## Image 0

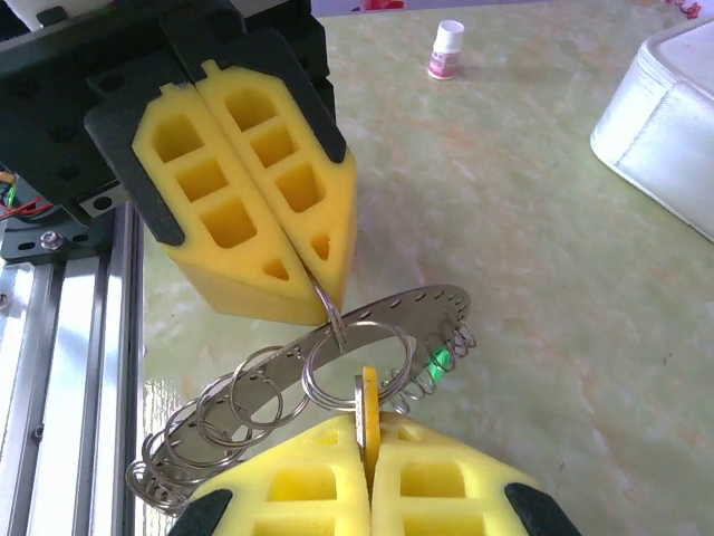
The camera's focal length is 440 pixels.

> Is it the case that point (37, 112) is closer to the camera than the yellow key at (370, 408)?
No
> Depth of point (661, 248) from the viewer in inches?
Roughly 13.6 in
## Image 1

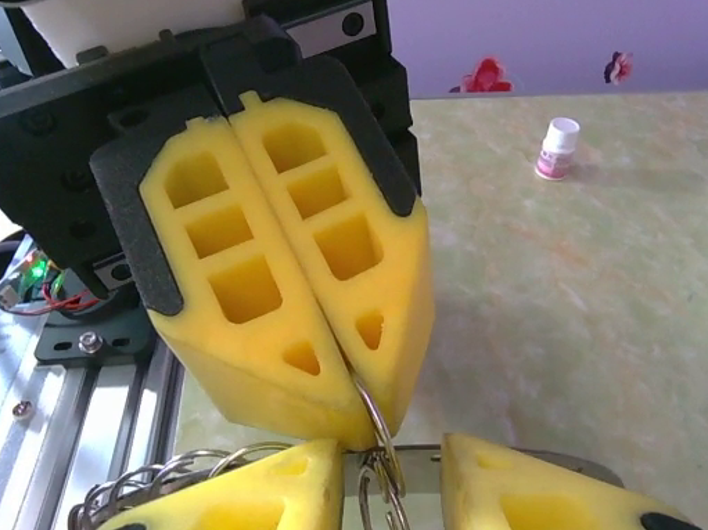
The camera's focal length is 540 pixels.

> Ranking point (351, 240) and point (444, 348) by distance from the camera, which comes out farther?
Point (444, 348)
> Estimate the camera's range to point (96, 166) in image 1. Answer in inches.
Roughly 4.0 in
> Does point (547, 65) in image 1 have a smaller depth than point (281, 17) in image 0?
No
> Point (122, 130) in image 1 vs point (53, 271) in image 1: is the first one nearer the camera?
Yes
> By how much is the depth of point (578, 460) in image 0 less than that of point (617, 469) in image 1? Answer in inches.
1.8 in
